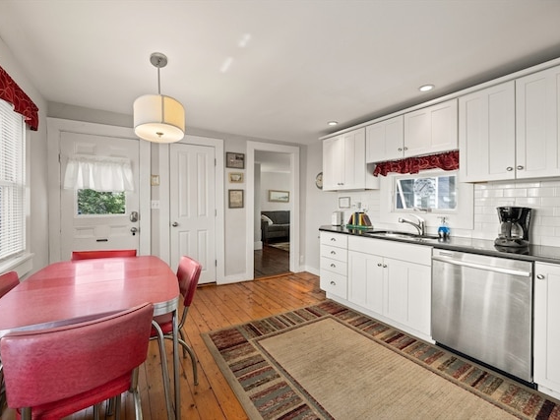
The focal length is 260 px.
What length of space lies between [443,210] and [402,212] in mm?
466

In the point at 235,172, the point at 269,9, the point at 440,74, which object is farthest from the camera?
the point at 235,172

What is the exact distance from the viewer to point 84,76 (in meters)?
2.24

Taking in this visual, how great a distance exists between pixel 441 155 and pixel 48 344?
316 cm

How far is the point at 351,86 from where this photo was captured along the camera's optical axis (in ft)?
7.93

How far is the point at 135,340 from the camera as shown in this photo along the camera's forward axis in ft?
3.22

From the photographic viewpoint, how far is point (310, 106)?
292 cm

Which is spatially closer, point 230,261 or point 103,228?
point 103,228

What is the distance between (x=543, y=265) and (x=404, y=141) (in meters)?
1.61

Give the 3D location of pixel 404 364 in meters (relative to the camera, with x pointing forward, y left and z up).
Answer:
(2.00, -0.97, -1.20)

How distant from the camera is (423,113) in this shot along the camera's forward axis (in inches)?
103

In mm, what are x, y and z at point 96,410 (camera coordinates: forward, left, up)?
(1311, 943, -1033)

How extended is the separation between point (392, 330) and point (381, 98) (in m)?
2.36

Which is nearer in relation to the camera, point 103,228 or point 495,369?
point 495,369

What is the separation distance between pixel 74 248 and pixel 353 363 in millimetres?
3193

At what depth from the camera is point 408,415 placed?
5.01ft

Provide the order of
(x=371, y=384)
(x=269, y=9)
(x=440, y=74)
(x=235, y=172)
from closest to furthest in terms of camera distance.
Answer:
(x=269, y=9)
(x=371, y=384)
(x=440, y=74)
(x=235, y=172)

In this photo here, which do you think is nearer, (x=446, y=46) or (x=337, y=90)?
(x=446, y=46)

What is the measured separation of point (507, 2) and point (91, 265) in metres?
3.07

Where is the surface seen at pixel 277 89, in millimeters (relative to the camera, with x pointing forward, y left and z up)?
(2474, 29, 1169)

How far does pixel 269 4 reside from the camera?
1430mm

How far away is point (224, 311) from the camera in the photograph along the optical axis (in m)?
2.97

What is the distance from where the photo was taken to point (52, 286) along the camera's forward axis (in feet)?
4.55
